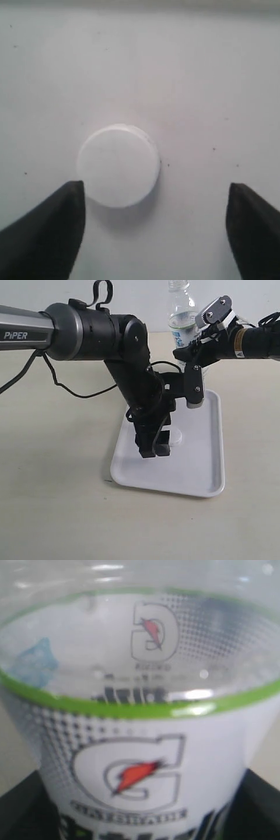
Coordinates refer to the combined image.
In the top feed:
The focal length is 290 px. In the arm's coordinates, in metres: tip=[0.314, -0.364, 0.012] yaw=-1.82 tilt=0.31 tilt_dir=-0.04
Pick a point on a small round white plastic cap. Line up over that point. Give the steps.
Small round white plastic cap: pixel (119, 164)
Spot straight below the gripper: (163, 180)
Gap right in the picture ≈ -0.022 m
Gap up in the picture ≈ 0.010 m
Picture right, in the arm's axes = (cos(yaw), sin(yaw)) = (cos(-1.82), sin(-1.82)) = (-0.247, -0.969)
Picture up, in the arm's axes = (-sin(yaw), cos(yaw)) = (0.969, -0.247)
Move = gap right × picture right + gap up × picture up = -0.022 × (-0.247, -0.969) + 0.010 × (0.969, -0.247) = (0.015, 0.019) m
Goal = tip + move = (0.314, -0.364) + (0.015, 0.019) = (0.329, -0.345) m
Distance to move = √(0.015² + 0.019²) = 0.024 m
Lined up before the move (within 0.02 m)? 0.024 ≥ 0.02, so no
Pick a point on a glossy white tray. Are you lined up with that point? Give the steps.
Glossy white tray: pixel (251, 87)
Spot straight below the gripper: (163, 180)
Gap right in the picture ≈ 0.047 m
Gap up in the picture ≈ 0.051 m
Picture right, in the arm's axes = (cos(yaw), sin(yaw)) = (cos(-1.82), sin(-1.82)) = (-0.247, -0.969)
Picture up, in the arm's axes = (-sin(yaw), cos(yaw)) = (0.969, -0.247)
Move = gap right × picture right + gap up × picture up = 0.047 × (-0.247, -0.969) + 0.051 × (0.969, -0.247) = (0.038, -0.058) m
Goal = tip + move = (0.314, -0.364) + (0.038, -0.058) = (0.352, -0.422) m
Distance to move = √(0.038² + (-0.058)²) = 0.069 m
Lined up (within 0.02 m)? 0.069 ≥ 0.02, so no
